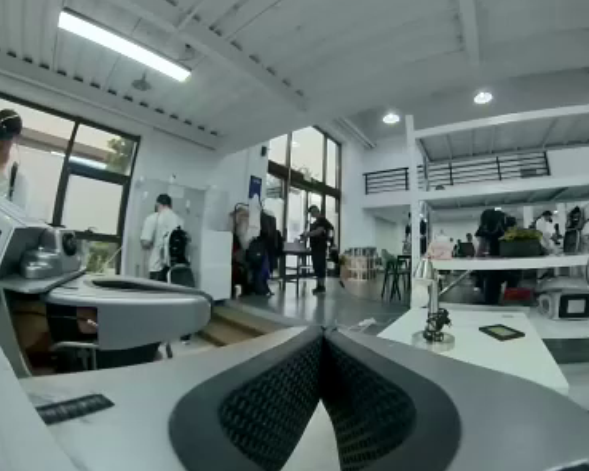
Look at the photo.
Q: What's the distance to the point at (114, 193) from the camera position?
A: ~2.98 meters.
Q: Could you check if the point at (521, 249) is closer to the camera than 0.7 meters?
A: Nope.
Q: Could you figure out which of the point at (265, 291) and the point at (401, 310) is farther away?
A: The point at (265, 291).
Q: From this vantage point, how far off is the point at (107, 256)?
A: ~2.93 meters.
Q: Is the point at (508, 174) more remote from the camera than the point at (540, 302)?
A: Yep.
